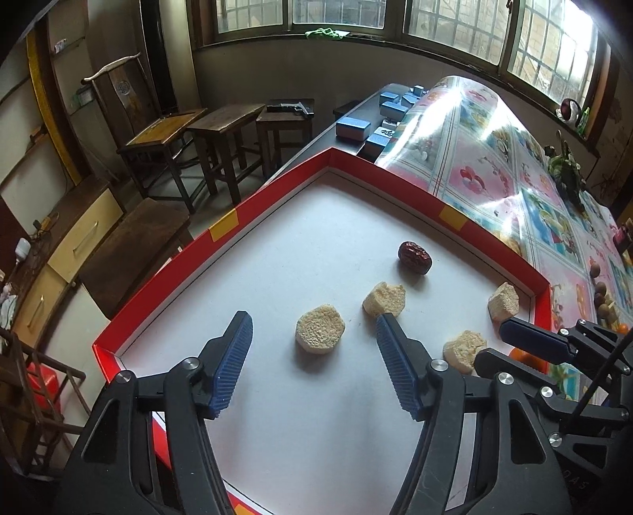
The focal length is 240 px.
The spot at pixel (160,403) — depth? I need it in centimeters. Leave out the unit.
6.1
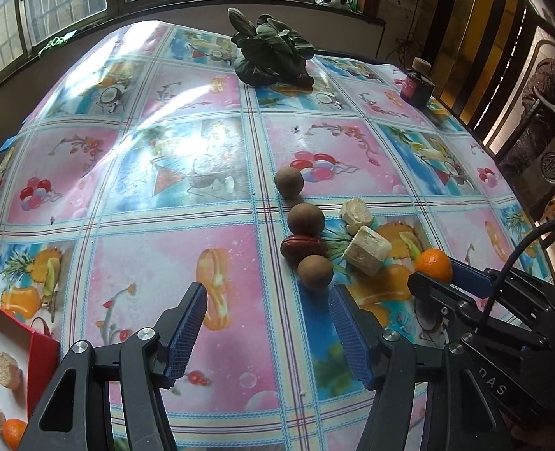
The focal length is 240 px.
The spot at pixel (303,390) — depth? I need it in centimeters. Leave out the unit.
11.3
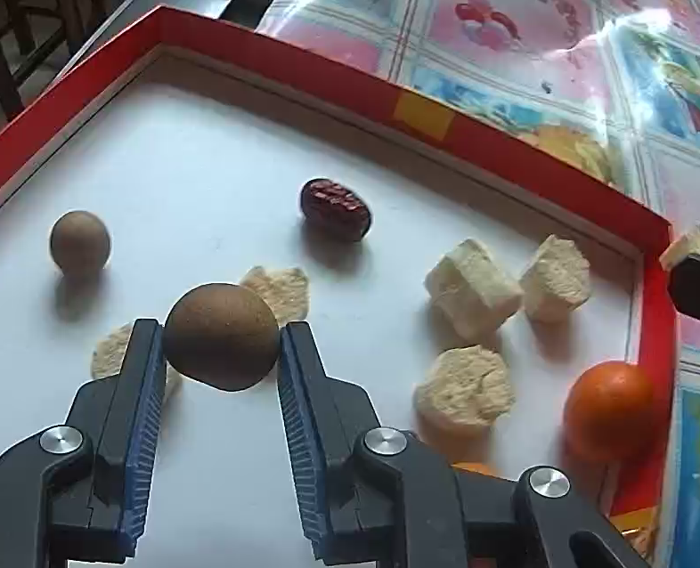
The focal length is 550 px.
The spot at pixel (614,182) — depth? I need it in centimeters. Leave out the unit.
26.4
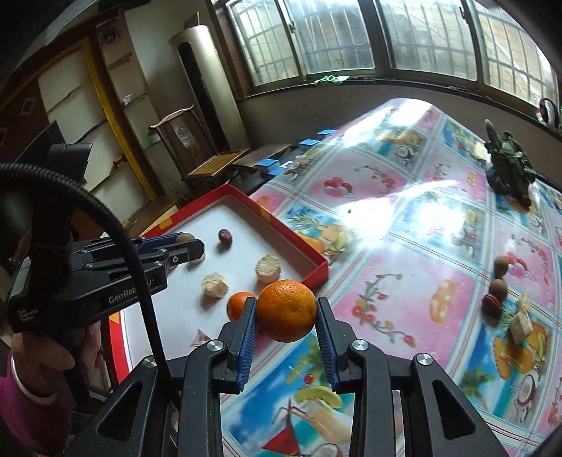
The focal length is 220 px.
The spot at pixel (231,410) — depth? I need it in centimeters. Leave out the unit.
15.2
